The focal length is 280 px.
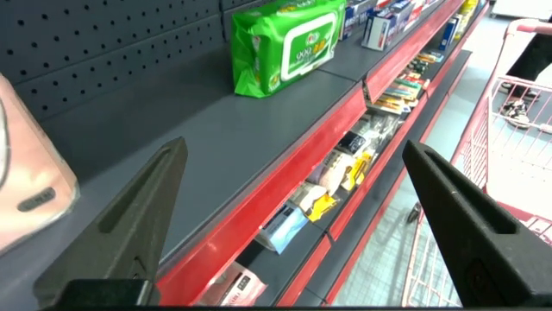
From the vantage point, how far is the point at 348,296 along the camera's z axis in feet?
3.557

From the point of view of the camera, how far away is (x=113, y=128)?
37.2 cm

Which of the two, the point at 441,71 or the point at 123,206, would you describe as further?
the point at 441,71

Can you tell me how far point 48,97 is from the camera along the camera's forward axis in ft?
1.262

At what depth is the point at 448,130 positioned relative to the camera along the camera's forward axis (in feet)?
5.663

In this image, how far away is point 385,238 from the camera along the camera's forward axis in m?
1.254

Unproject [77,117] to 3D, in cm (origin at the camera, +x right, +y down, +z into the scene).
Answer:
(-27.3, -5.9, 39.3)

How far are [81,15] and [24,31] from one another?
0.068 m

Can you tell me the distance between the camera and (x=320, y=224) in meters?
0.743

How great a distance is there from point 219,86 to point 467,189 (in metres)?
0.398

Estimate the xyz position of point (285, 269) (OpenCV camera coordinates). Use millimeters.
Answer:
(26, 252, 655)

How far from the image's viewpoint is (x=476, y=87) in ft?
6.661

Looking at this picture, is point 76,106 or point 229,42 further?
point 229,42

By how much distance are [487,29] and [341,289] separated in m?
2.946

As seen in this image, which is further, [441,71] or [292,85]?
[441,71]

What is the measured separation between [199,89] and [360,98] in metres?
0.249

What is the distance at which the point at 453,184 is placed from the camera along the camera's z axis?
10.2 cm
